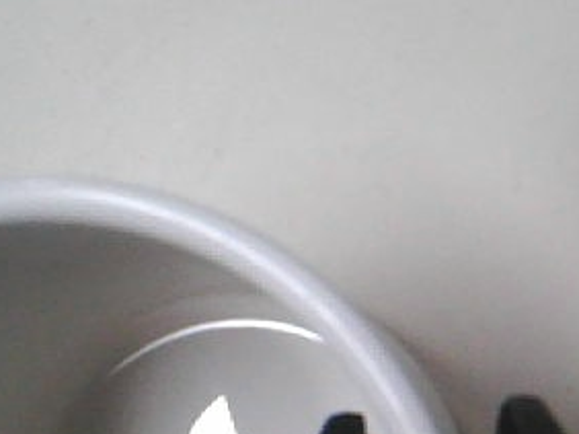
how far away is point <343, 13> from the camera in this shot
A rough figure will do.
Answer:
Roughly 20cm.
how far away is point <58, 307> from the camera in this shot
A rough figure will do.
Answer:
Roughly 16cm.
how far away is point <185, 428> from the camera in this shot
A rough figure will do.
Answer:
Roughly 19cm.
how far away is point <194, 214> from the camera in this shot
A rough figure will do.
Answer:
Roughly 11cm.
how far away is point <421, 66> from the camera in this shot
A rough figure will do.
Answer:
Roughly 20cm.
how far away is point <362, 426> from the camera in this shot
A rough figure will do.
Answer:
Roughly 11cm.
